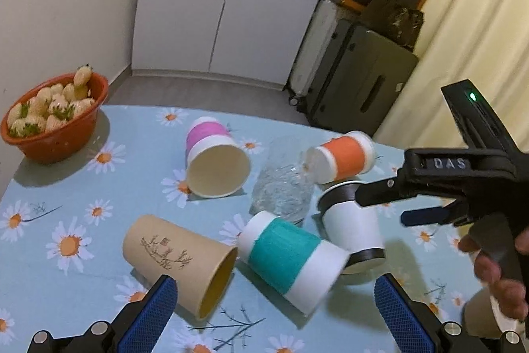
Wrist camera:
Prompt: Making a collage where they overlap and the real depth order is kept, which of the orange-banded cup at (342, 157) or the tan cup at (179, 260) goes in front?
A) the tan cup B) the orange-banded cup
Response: A) the tan cup

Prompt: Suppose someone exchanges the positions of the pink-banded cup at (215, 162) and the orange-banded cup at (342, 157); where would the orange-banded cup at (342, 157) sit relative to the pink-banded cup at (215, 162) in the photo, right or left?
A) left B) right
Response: A) left

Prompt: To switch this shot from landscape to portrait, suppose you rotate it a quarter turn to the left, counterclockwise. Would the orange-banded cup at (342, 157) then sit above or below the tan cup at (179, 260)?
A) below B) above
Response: B) above

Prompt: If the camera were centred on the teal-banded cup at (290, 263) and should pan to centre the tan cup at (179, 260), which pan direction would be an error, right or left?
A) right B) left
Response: A) right

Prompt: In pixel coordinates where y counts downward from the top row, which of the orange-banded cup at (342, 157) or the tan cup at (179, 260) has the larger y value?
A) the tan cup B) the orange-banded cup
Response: A) the tan cup

